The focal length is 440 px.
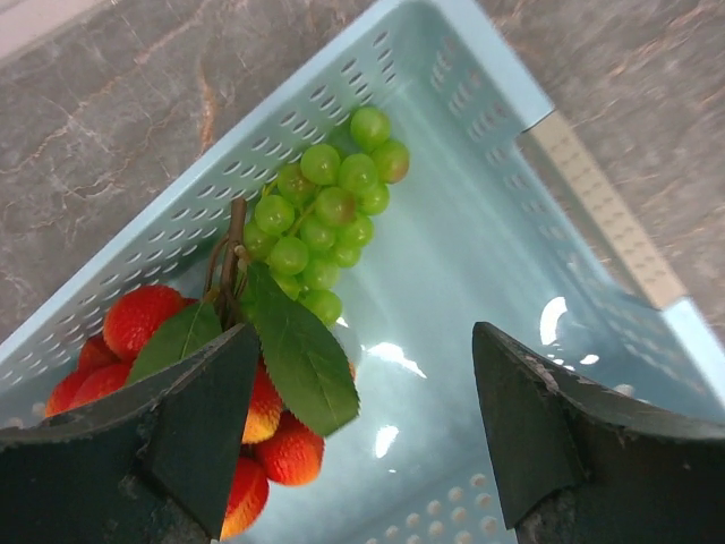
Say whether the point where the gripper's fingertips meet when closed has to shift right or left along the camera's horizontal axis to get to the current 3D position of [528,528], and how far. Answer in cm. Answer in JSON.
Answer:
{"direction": "right", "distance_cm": 3.7}

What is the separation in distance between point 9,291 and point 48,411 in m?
0.115

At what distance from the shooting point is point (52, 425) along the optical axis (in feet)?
0.222

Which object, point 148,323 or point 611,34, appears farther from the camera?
point 611,34

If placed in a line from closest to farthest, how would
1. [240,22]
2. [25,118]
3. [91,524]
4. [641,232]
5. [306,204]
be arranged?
[91,524]
[641,232]
[306,204]
[240,22]
[25,118]

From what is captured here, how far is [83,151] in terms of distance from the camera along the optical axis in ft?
0.823

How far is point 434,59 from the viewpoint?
185 millimetres

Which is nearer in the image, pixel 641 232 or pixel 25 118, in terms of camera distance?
pixel 641 232

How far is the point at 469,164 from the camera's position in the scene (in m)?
0.229

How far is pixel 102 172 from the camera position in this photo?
25.2 centimetres

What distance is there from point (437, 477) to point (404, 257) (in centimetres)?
13.4

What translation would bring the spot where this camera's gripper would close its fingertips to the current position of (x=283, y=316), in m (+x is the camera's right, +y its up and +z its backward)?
(-0.034, 0.000, -0.039)

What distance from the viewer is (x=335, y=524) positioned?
0.275 metres

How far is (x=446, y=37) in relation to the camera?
15.4 centimetres

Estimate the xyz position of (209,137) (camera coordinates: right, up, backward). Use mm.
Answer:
(-88, 74, -243)

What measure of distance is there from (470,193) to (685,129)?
0.111 metres

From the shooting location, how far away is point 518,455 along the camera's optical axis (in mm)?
101

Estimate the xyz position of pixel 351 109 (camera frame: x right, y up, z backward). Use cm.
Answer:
(-0.8, 7.5, -20.5)

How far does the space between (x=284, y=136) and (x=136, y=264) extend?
86 millimetres

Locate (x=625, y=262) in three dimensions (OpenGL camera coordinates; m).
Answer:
(0.089, 0.003, -0.152)

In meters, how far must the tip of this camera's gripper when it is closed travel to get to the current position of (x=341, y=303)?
0.101

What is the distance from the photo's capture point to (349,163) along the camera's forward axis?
19.8 cm

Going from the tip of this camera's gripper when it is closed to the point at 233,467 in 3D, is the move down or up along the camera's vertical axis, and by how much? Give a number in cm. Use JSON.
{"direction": "down", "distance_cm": 3.5}

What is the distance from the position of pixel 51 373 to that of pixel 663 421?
283mm

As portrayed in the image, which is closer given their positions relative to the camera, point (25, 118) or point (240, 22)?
point (240, 22)

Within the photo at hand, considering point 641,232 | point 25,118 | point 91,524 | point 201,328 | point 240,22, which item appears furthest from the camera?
point 25,118

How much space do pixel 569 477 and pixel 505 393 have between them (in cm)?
3.4
